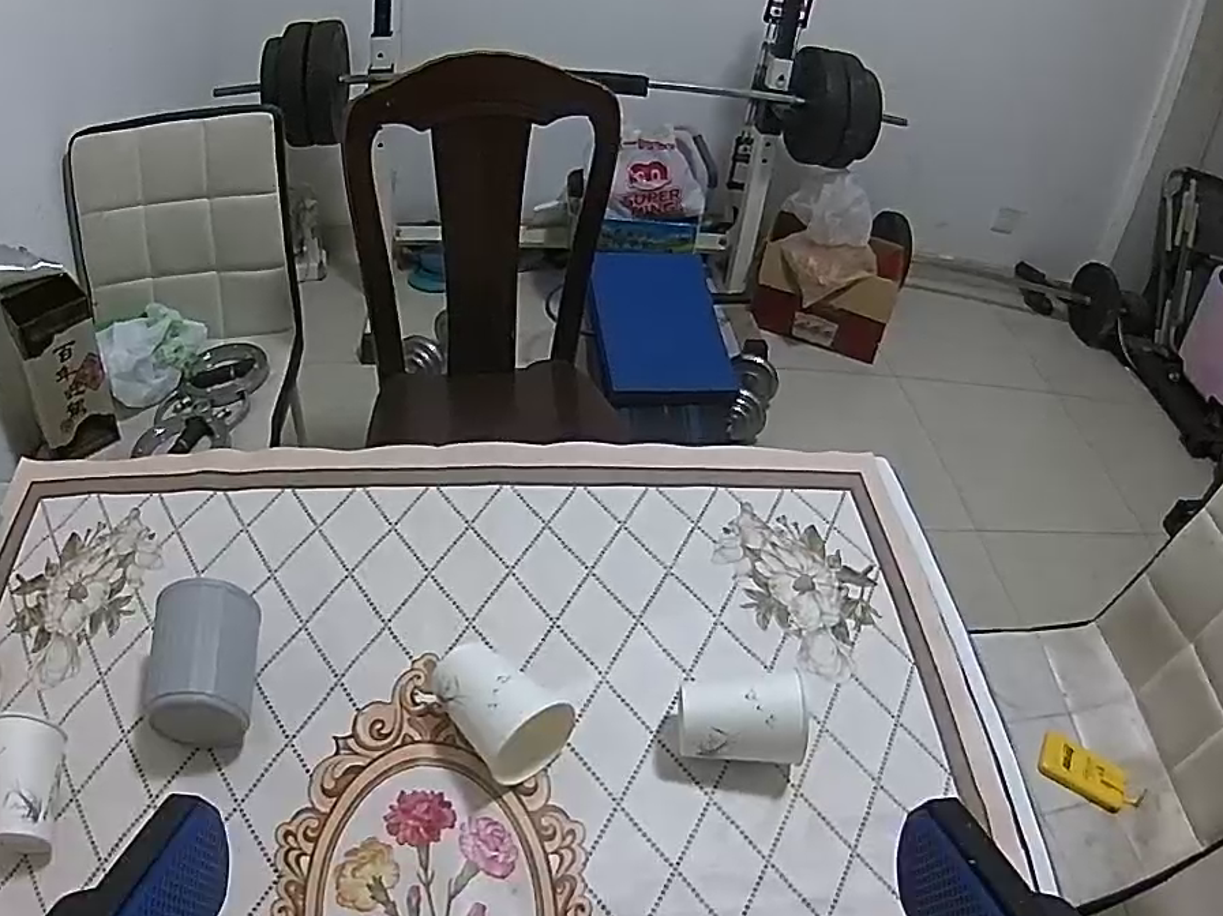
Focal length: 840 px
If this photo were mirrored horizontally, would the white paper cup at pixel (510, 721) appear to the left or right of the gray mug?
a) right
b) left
b) left
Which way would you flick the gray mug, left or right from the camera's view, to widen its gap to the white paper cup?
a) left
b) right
a) left
